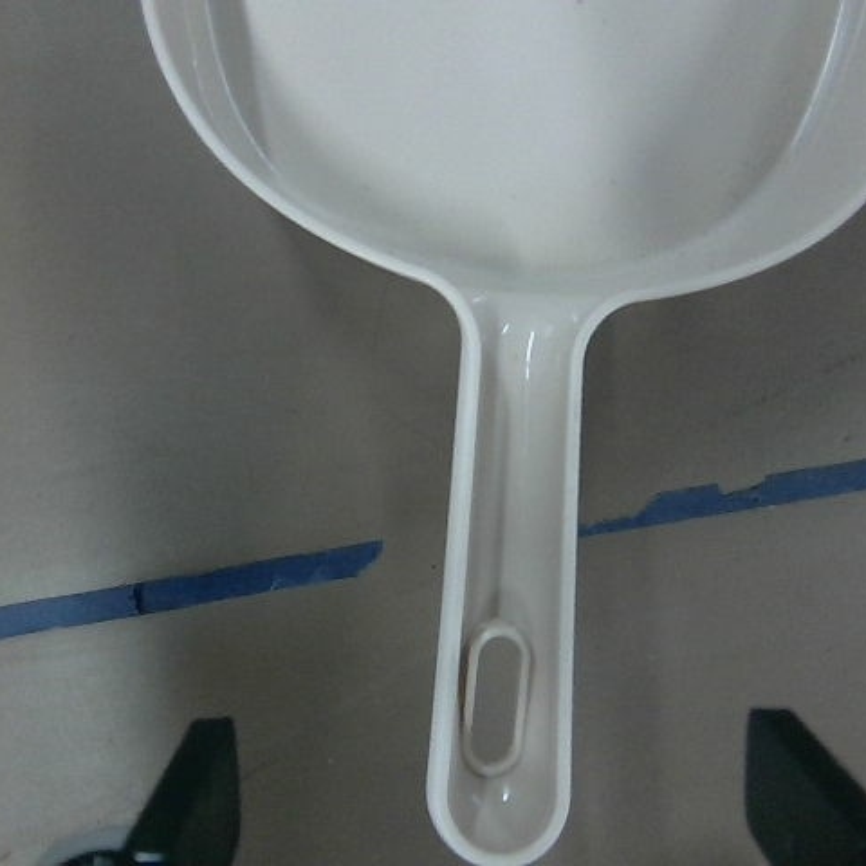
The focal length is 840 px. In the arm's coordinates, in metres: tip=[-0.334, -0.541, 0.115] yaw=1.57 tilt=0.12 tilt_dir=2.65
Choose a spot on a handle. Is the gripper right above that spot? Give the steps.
Handle: at (477, 749)
Spot straight below the gripper: (469, 690)
Gap right in the picture ≈ 0.002 m
Gap up in the picture ≈ -0.015 m
Picture right, in the arm's axes = (cos(yaw), sin(yaw)) = (cos(1.57), sin(1.57)) = (0.001, 1.000)
Picture up, in the arm's axes = (-sin(yaw), cos(yaw)) = (-1.000, 0.001)
Move = gap right * picture right + gap up * picture up = 0.002 * (0.001, 1.000) + (-0.015) * (-1.000, 0.001) = (0.015, 0.002) m
Goal = tip + move = (-0.334, -0.541) + (0.015, 0.002) = (-0.319, -0.539) m
Distance to move = sqrt(0.015^2 + 0.002^2) = 0.015 m
Lined up (within 0.02 m)? 0.015 < 0.02, so yes
